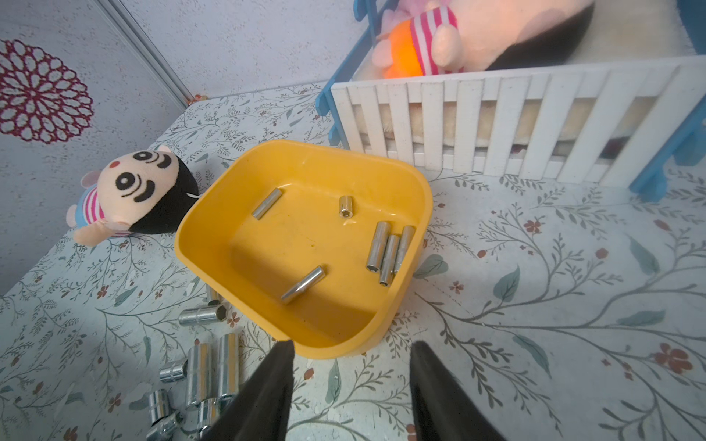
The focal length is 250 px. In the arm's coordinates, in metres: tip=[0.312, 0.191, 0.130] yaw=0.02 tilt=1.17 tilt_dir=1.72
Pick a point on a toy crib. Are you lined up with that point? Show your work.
Toy crib: pixel (587, 88)
Spot straight below the gripper: (397, 394)
Offset right in the picture ≈ 0.168 m
Offset up in the picture ≈ 0.157 m
Picture right, in the arm's axes = (cos(yaw), sin(yaw)) = (cos(0.02), sin(0.02)) = (1.000, 0.020)
Picture up, in the arm's axes = (-sin(yaw), cos(yaw)) = (-0.020, 1.000)
Move = offset right · picture right + offset up · picture up = 0.168 · (1.000, 0.020) + 0.157 · (-0.020, 1.000) = (0.165, 0.160) m
Goal = tip + move = (0.312, 0.191) + (0.165, 0.160) = (0.477, 0.351) m
Distance to move = √(0.165² + 0.160²) = 0.230 m
Lined up (within 0.02 m)? 0.230 ≥ 0.02, so no
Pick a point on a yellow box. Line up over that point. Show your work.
Yellow box: pixel (248, 256)
Spot straight below the gripper: (397, 394)
Offset right in the picture ≈ -0.162 m
Offset up in the picture ≈ 0.132 m
Picture right, in the arm's axes = (cos(yaw), sin(yaw)) = (cos(0.02), sin(0.02)) = (1.000, 0.020)
Picture up, in the arm's axes = (-sin(yaw), cos(yaw)) = (-0.020, 1.000)
Move = offset right · picture right + offset up · picture up = -0.162 · (1.000, 0.020) + 0.132 · (-0.020, 1.000) = (-0.165, 0.129) m
Goal = tip + move = (0.312, 0.191) + (-0.165, 0.129) = (0.147, 0.320) m
Distance to move = √((-0.165)² + 0.129²) = 0.209 m
Lined up to begin with (within 0.02 m)? 0.209 ≥ 0.02, so no
